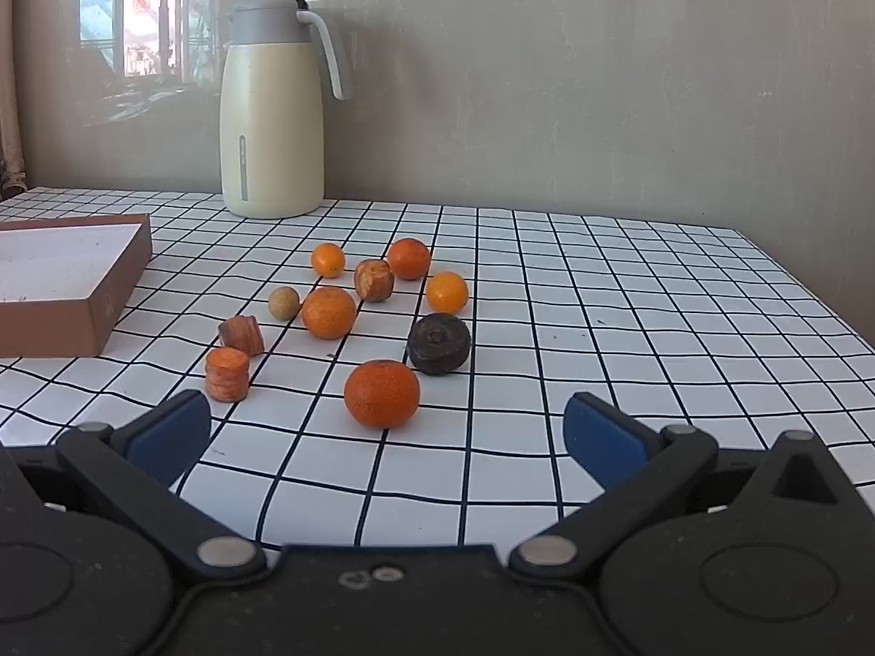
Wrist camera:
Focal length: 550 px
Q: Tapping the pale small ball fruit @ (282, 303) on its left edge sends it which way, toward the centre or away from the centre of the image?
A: toward the centre
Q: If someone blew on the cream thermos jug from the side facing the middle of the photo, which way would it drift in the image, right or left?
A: left
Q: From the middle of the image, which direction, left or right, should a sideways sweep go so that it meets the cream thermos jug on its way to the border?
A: left
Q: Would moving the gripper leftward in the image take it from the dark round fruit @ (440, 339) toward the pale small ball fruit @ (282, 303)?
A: yes
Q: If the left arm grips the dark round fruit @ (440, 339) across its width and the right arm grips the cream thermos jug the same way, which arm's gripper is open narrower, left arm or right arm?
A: left arm
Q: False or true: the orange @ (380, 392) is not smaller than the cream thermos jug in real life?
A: false
